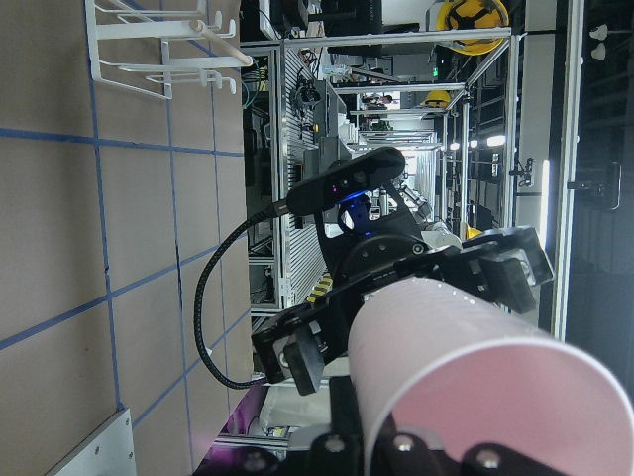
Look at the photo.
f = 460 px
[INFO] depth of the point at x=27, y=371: 0.562 m.
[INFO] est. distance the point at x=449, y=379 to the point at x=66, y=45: 0.675 m.
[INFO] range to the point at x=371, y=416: 0.119 m.
